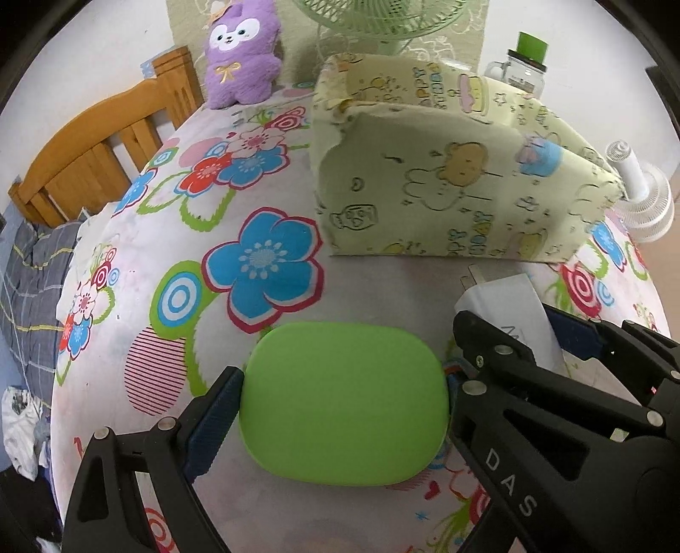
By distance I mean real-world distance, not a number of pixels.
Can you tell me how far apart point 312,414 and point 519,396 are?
78 millimetres

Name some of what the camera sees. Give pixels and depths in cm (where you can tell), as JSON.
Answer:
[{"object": "floral cloth", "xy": [264, 264], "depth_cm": 16.3}, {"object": "charger", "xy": [510, 306], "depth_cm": 11.4}, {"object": "green fan", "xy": [382, 21]}, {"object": "flat green rounded case", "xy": [344, 420], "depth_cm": 9.7}, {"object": "green-lidded glass jar", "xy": [522, 68]}, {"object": "small white fan", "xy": [646, 199]}]

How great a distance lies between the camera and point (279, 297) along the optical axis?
0.501 ft

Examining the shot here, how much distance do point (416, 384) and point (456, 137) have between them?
0.103 meters

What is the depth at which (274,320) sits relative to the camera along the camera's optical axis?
0.146 m

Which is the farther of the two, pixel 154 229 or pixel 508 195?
pixel 154 229

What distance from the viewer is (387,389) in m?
0.104

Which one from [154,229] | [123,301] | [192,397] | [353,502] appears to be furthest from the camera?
[154,229]

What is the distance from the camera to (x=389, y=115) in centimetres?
7.6

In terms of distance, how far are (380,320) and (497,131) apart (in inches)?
4.48

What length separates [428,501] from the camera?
0.321 feet

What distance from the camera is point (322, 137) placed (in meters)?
0.088

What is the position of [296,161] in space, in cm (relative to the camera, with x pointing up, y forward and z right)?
(12.8, 22.0, -4.4)

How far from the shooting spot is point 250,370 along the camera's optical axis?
108 mm

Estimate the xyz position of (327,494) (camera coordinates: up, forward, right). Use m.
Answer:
(-0.097, 0.102, -0.008)

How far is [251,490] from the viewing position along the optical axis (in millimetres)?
101

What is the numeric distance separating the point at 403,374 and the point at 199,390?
4.35 inches

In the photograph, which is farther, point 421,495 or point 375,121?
point 421,495
